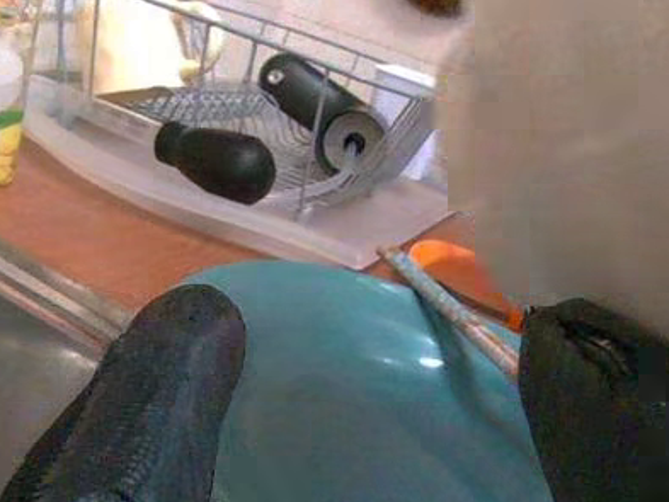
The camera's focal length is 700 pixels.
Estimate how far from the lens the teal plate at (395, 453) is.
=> roughly 0.188 metres
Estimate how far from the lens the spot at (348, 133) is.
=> roughly 0.590 metres
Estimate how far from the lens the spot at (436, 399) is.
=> roughly 0.212 metres
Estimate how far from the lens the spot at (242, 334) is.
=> roughly 0.100 metres
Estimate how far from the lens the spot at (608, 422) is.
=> roughly 0.075 metres
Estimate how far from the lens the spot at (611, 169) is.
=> roughly 0.084 metres
